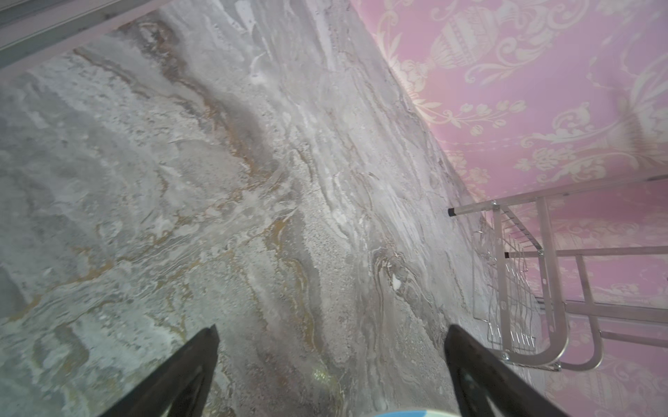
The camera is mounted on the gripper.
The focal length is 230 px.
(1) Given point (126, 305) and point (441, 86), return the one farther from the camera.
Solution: point (441, 86)
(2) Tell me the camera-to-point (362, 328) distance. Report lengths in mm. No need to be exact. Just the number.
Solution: 278
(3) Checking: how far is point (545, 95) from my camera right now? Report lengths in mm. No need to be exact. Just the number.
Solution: 401
